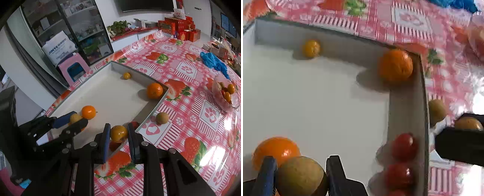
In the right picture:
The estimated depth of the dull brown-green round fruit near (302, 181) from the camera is 10.0 cm.
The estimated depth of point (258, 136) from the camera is 19.0 cm.
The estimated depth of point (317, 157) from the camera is 19.1 cm.
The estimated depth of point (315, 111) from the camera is 22.3 cm.
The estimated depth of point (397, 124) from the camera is 23.5 cm.
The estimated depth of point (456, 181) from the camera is 20.8 cm.
